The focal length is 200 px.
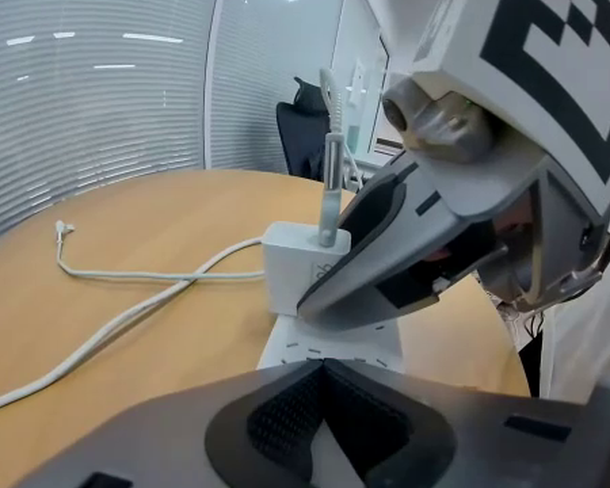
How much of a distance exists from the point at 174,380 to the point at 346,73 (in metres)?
2.198

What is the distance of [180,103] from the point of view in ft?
2.059

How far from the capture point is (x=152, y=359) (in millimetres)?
110

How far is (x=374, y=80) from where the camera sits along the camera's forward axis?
221.9cm

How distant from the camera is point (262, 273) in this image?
0.625 ft

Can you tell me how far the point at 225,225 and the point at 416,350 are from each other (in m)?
0.284

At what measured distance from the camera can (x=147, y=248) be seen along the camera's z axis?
0.225 metres

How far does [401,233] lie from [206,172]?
702 mm

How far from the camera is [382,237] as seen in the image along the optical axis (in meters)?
0.102

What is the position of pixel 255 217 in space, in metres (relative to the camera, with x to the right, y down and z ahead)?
(-0.081, -0.044, 0.333)

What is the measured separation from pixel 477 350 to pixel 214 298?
24.3 cm

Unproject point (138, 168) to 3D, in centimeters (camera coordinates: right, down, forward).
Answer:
(-57.9, -27.0, 59.6)

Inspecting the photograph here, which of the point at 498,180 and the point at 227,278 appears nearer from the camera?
the point at 498,180

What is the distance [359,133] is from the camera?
2.465m

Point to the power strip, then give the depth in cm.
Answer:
(330,344), 11.4 cm

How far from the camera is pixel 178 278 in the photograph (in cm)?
17.3

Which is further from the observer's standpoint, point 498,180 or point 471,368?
point 471,368

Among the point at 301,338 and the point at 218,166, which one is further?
the point at 218,166
